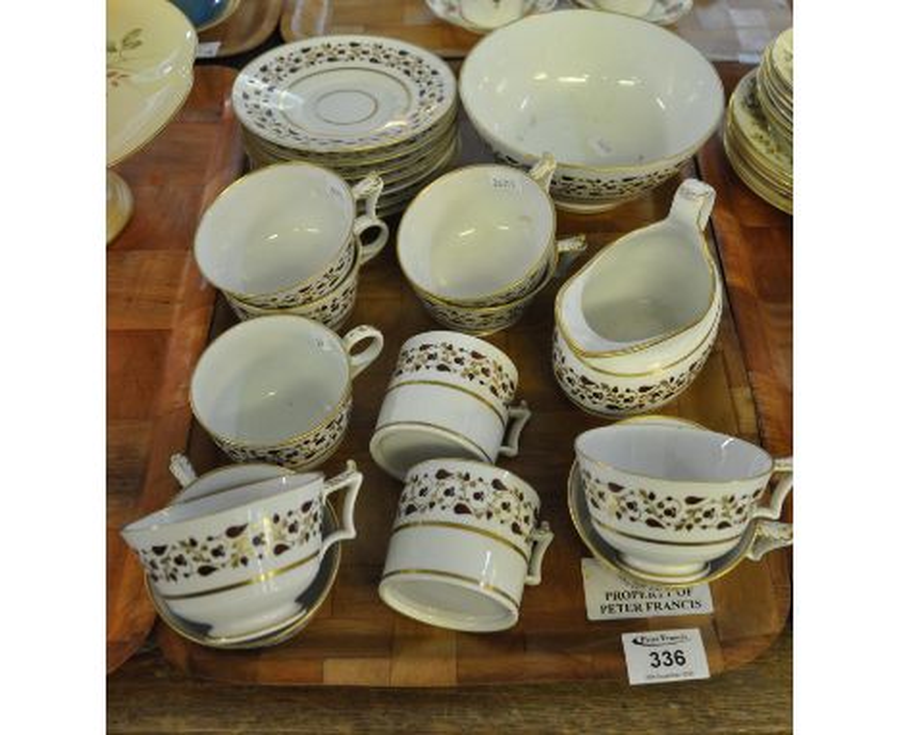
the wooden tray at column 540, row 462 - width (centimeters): 30.1
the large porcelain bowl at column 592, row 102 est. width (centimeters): 16.8
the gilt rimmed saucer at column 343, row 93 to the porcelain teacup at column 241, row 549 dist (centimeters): 35.7
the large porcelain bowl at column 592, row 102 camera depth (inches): 32.2
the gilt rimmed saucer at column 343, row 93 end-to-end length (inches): 5.6
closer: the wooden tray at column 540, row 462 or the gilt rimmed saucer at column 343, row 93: wooden tray
